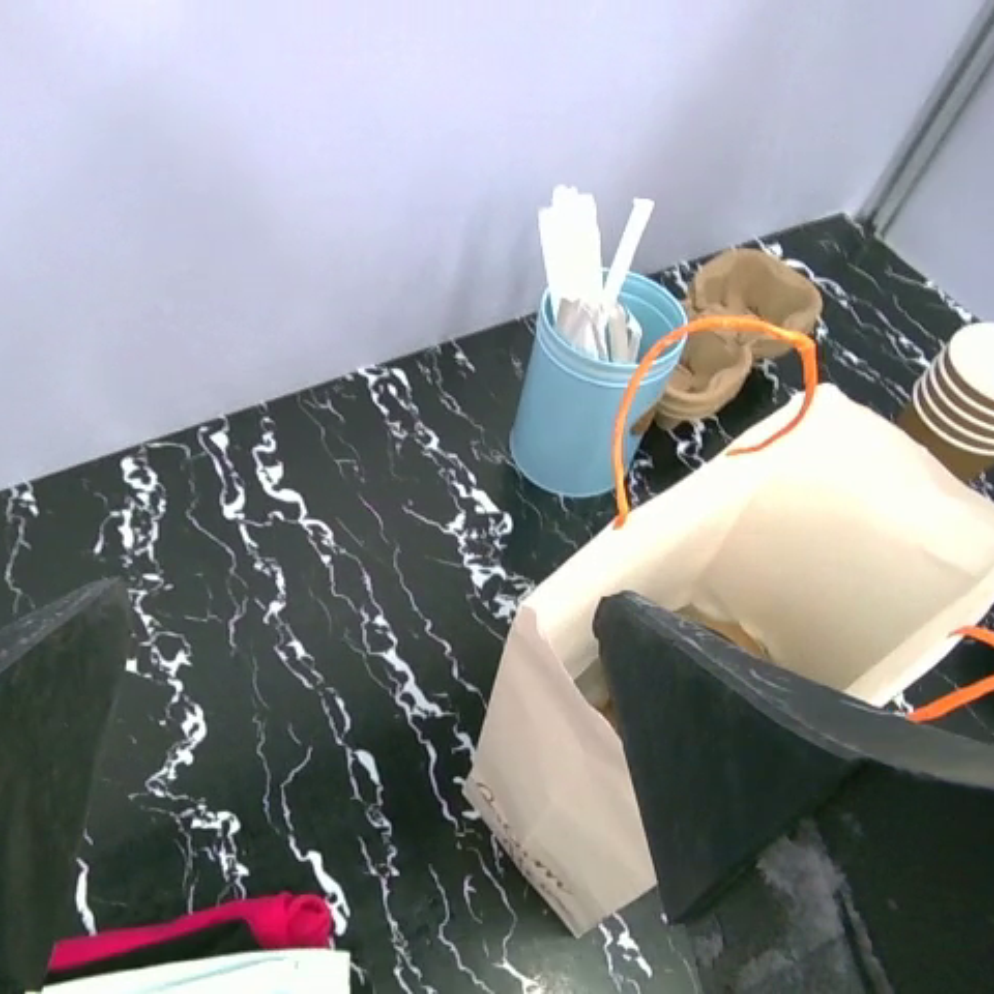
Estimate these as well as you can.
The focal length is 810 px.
**How far forward is the bag @ column 837, row 543, measured from the fingertips along where the gripper points?**
around 18.8 centimeters

**Which direction and how far sideways to align the fingertips with the bag @ column 837, row 543?**
right: 25.3 centimeters

